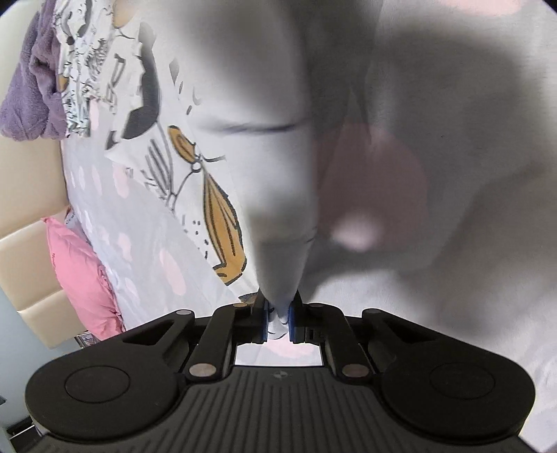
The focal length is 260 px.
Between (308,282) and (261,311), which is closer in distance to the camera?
(261,311)

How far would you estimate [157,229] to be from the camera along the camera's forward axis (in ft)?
0.968

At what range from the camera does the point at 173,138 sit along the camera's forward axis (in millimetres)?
200

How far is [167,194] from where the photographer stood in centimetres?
23.9

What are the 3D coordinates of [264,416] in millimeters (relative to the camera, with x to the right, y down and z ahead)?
(-4, 38, 44)

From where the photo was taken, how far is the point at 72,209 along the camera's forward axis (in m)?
0.860

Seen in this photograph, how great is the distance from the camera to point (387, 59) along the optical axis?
0.091 meters

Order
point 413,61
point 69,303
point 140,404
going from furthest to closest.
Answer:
1. point 69,303
2. point 413,61
3. point 140,404

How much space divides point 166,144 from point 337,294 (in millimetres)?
188

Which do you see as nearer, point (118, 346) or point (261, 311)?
point (118, 346)

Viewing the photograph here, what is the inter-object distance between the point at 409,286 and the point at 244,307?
0.087 meters

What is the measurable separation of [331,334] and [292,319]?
0.029 m

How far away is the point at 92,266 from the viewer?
0.732 metres

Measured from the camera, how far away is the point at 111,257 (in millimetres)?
563

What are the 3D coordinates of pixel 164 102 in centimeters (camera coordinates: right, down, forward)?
(-10.2, -11.3, 19.1)

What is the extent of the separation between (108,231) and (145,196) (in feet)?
0.959

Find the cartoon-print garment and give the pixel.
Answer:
[195, 146]

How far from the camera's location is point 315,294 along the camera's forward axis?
0.560ft
